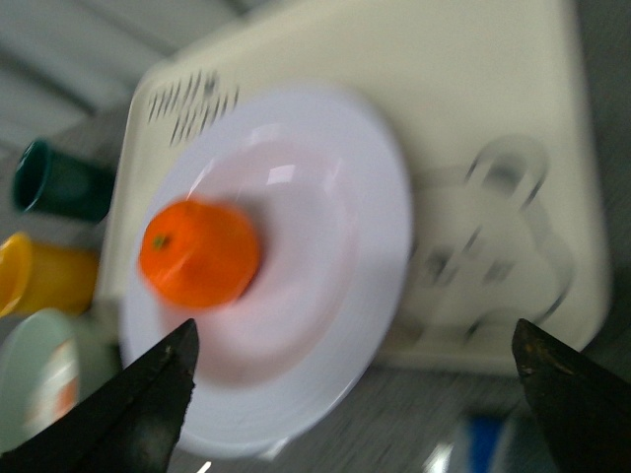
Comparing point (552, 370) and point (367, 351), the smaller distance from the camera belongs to point (552, 370).
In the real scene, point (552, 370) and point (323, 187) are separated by 18.8 cm, point to point.
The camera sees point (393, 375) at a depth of 21.0 cm.
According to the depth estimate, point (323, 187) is 25.6 cm from the camera.
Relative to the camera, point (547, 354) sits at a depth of 8.7 cm.
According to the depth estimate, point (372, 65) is 25.6 cm from the camera.
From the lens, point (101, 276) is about 38.0 cm away.
